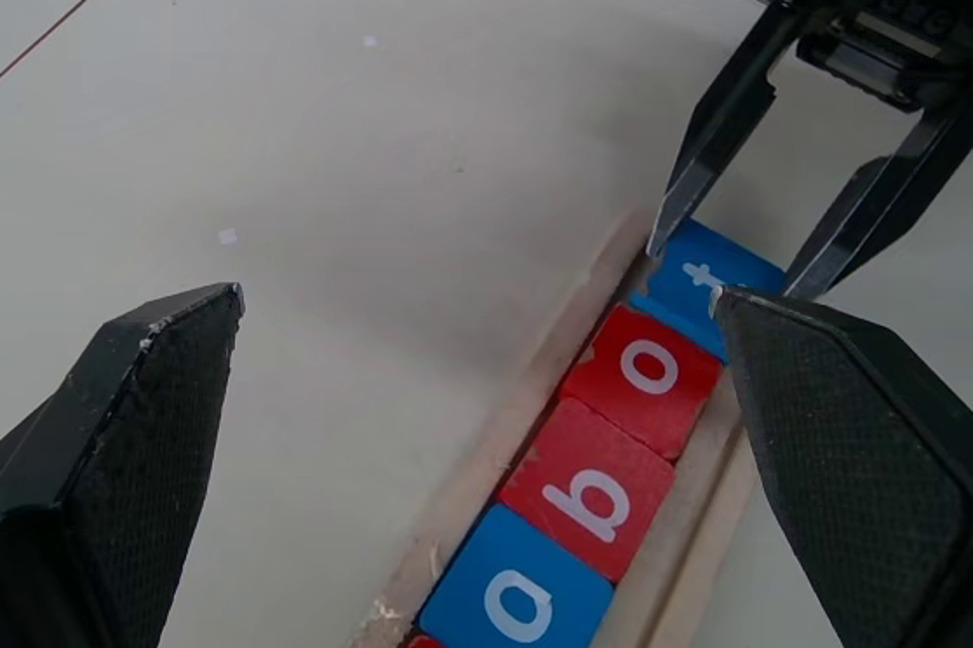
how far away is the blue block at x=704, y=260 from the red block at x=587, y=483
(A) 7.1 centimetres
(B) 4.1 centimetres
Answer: A
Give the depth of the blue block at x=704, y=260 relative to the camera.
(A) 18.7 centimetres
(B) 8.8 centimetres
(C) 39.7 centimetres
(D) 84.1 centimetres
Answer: A
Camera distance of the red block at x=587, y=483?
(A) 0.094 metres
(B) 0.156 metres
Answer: B
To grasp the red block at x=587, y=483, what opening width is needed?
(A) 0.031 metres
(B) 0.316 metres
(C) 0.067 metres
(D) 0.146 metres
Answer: A
